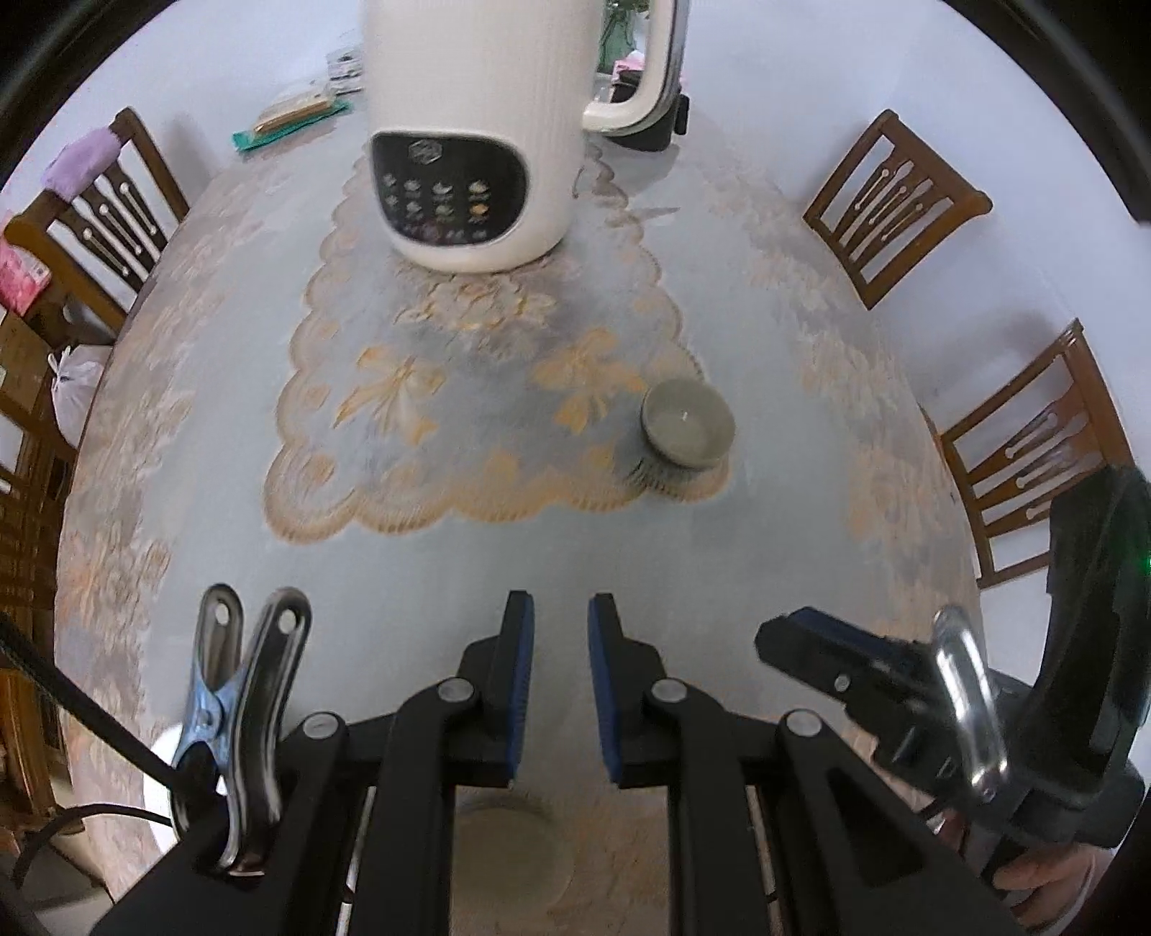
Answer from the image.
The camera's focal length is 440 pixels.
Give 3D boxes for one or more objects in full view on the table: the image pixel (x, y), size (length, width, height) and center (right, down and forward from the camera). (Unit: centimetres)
1. small gray bowl: [687, 422], [5.8, 4.6, 2.7], [6.9, -2.7, 26.9] cm

